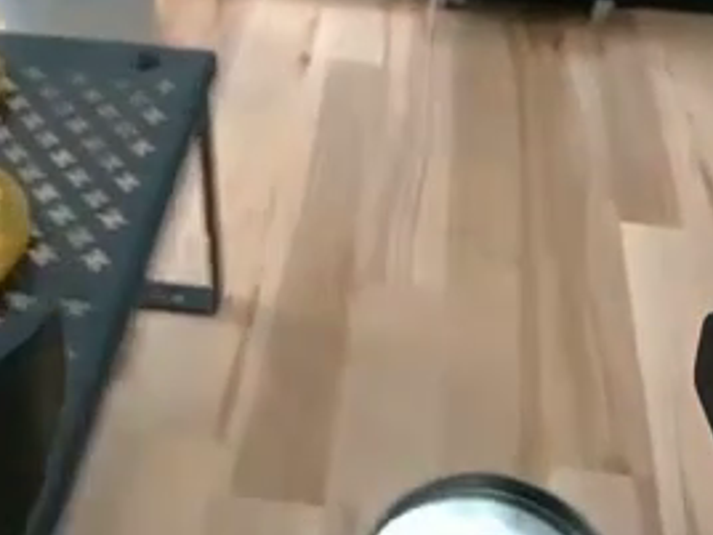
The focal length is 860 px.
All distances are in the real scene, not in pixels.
Operator: How far apart, point to point, are the spot at (645,352) and the spot at (365,9)? Tell me briefly.
Robot: approx 29.4 centimeters
Operator: What's the z-distance of the spot at (586,531) from the camera? Tell me briefly.
Robot: Somewhere near 24.9 centimeters.
Operator: The spot at (645,352) further away than the spot at (365,9)?
Robot: no
Operator: What depth would a depth sensor at the camera report for the spot at (190,3)? Tell me briefly.
Robot: Maybe 55.9 centimeters.
